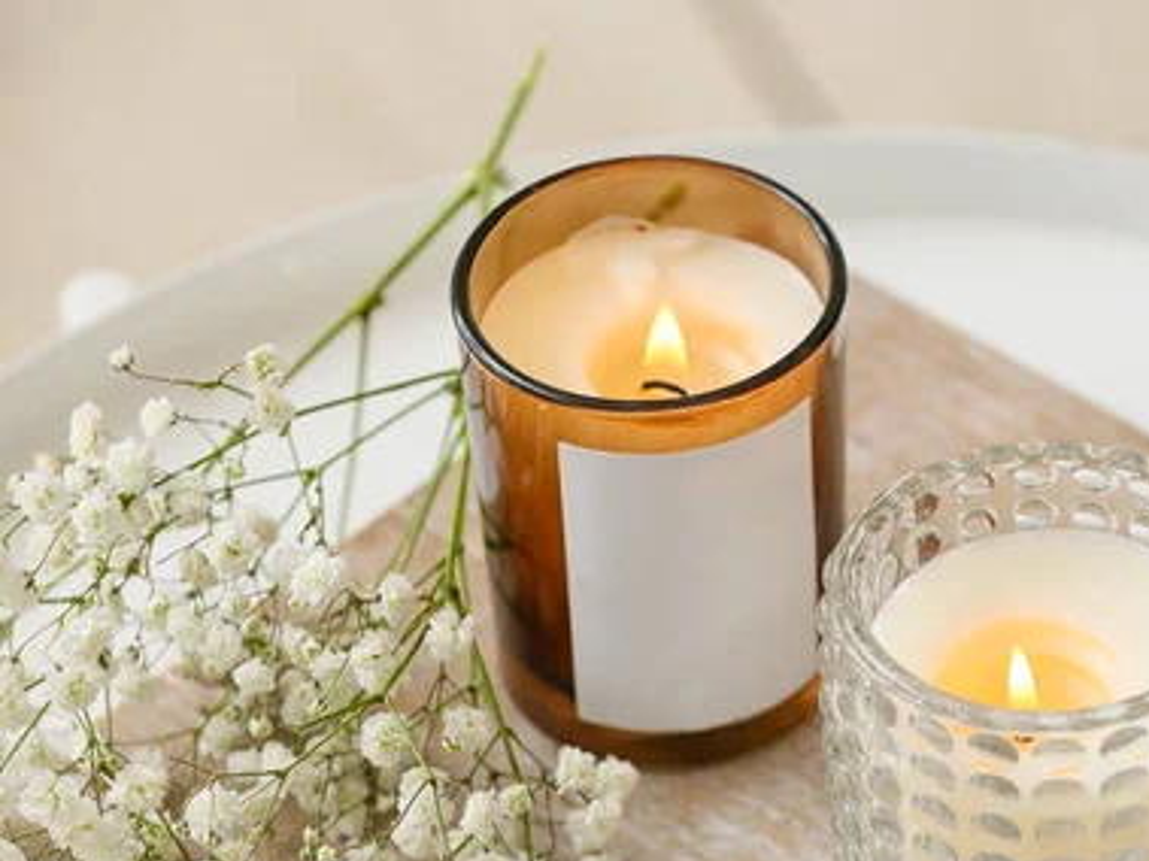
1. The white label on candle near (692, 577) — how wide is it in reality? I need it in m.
0.048 meters
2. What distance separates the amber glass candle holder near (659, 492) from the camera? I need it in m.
0.763 meters
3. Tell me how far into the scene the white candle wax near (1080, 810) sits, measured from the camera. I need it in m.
0.712 meters
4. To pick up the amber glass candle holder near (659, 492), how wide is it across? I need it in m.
0.068 meters
